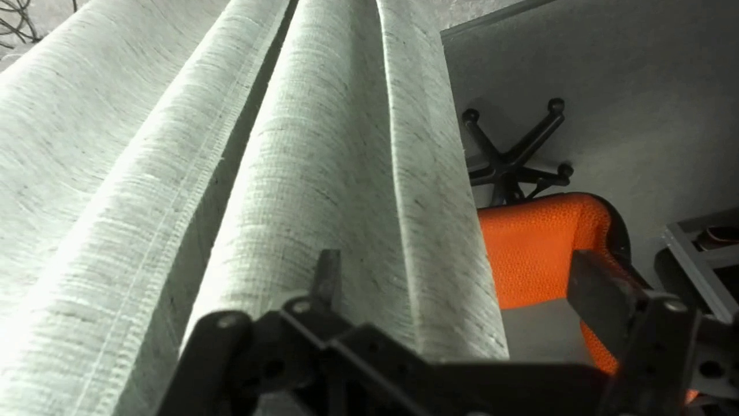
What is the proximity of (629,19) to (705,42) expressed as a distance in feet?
0.904

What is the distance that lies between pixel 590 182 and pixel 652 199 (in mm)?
298

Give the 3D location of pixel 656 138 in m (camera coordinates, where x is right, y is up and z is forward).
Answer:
(1.094, 0.272, 1.625)

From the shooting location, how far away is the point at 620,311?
12.8cm

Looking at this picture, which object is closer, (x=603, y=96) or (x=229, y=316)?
(x=229, y=316)

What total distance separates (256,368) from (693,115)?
1.927 metres

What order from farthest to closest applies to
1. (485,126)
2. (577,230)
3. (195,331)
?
1. (485,126)
2. (577,230)
3. (195,331)

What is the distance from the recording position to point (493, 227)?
1.186m

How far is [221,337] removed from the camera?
10.1 centimetres

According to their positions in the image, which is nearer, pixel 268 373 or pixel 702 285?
pixel 268 373

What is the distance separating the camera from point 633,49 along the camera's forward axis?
142.8 cm

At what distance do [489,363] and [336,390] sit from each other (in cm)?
3.6

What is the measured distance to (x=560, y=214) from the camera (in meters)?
1.152

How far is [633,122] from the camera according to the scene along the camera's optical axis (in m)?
1.588

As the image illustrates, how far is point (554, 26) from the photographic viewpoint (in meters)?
1.398

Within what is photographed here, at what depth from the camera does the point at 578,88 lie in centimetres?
152.3

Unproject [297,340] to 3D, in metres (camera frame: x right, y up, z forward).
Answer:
(-0.019, -0.033, 0.108)

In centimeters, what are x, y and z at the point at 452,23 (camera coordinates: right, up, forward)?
(27.4, 62.2, 142.3)

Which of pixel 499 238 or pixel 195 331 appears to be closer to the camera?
pixel 195 331

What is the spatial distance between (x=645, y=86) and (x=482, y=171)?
0.630m

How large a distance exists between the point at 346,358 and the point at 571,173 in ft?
5.930

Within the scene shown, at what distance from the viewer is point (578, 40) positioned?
142.2 cm

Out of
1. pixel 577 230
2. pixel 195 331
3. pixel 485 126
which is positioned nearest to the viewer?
pixel 195 331
